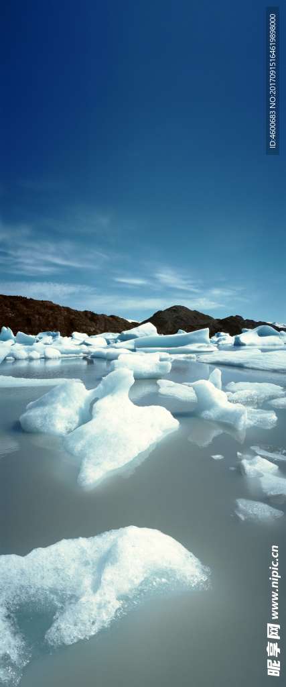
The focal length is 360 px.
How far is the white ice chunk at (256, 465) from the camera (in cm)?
165.6
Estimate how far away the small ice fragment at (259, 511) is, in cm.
127.3
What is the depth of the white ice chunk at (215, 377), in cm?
326.4
